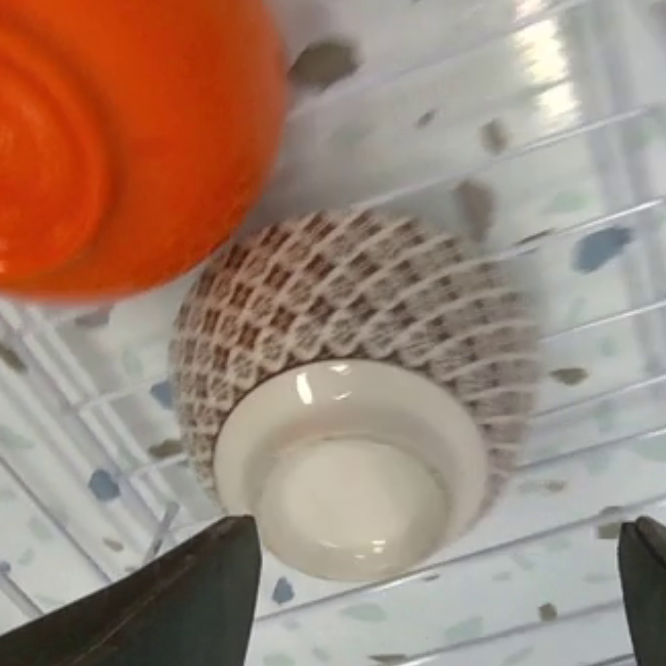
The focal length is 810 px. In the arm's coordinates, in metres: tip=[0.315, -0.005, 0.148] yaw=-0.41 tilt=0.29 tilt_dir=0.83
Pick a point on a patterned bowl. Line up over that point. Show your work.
Patterned bowl: at (351, 281)
Spot straight below the gripper: (410, 350)
Offset right in the picture ≈ -0.014 m
Offset up in the picture ≈ 0.012 m
Picture right, in the arm's axes = (cos(yaw), sin(yaw)) = (cos(-0.41), sin(-0.41)) = (0.917, -0.399)
Picture up, in the arm's axes = (-sin(yaw), cos(yaw)) = (0.399, 0.917)
Move = offset right × picture right + offset up × picture up = -0.014 × (0.917, -0.399) + 0.012 × (0.399, 0.917) = (-0.008, 0.017) m
Target = tip + move = (0.315, -0.005) + (-0.008, 0.017) = (0.307, 0.012) m
Distance to move = √((-0.008)² + 0.017²) = 0.019 m
Already lined up (within 0.02 m)? 0.019 < 0.02, so yes
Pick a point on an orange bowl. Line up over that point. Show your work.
Orange bowl: at (50, 107)
Spot straight below the gripper: (410, 350)
Offset right in the picture ≈ -0.068 m
Offset up in the picture ≈ 0.065 m
Picture right, in the arm's axes = (cos(yaw), sin(yaw)) = (cos(-0.41), sin(-0.41)) = (0.917, -0.399)
Picture up, in the arm's axes = (-sin(yaw), cos(yaw)) = (0.399, 0.917)
Move = offset right × picture right + offset up × picture up = -0.068 × (0.917, -0.399) + 0.065 × (0.399, 0.917) = (-0.036, 0.087) m
Target = tip + move = (0.315, -0.005) + (-0.036, 0.087) = (0.279, 0.082) m
Distance to move = √((-0.036)² + 0.087²) = 0.094 m
Already lined up (within 0.02 m)? 0.094 ≥ 0.02, so no
